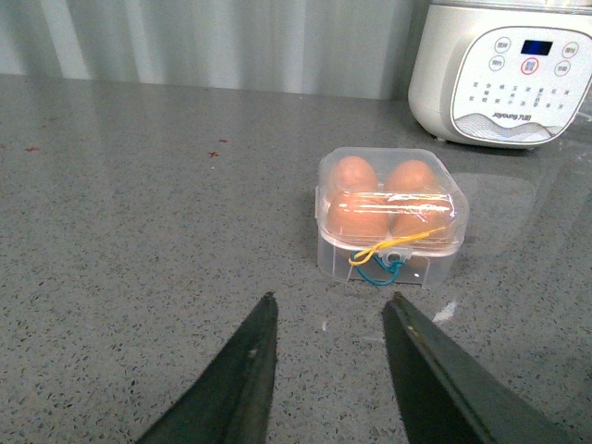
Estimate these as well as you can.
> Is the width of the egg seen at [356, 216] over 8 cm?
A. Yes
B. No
B
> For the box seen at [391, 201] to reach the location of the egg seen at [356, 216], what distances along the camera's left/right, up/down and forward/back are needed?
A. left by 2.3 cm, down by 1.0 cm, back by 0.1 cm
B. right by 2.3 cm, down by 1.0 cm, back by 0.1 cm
A
